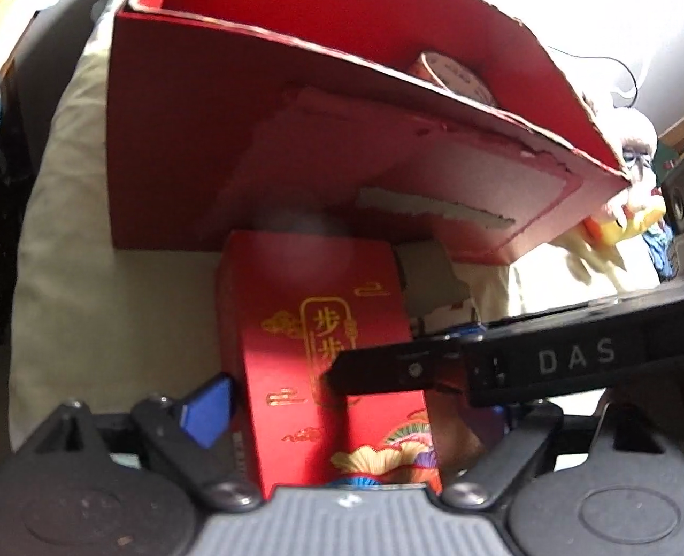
[INFO] camera depth of the spot at pixel (423,139): 0.142 m
[INFO] the spot at pixel (61,224) range from camera: 0.168 m
[INFO] camera-to-spot at pixel (606,147) distance: 0.223 m
[INFO] the spot at pixel (423,139) distance from the spot at pixel (263,47): 0.071 m
